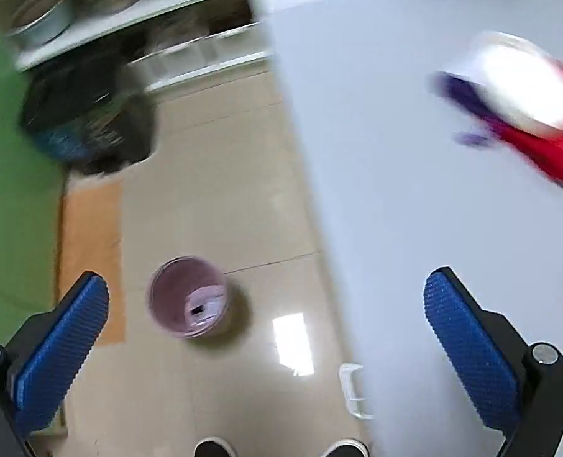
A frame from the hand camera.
Say the depth of point column 35, row 395.
The camera sees point column 35, row 395 at a depth of 66 mm.
quick q: point column 562, row 41 farther from cam than point column 147, row 246? Write 1 for yes and 0 for no.
0
How far is point column 310, row 397 to point column 153, row 89?
The distance separating point column 310, row 397 and point column 153, row 89 is roughly 1252 mm.
Estimate depth: point column 30, row 15.
The camera depth at point column 30, row 15 is 1089 mm.
Estimate how far point column 346, row 71 lies from point column 35, row 395 in the physical scene.
Straight-line distance, point column 35, row 395 to point column 346, row 71: 320 mm.
what depth is point column 346, row 71 at
In this image, the depth of point column 346, row 71 is roughly 310 mm.
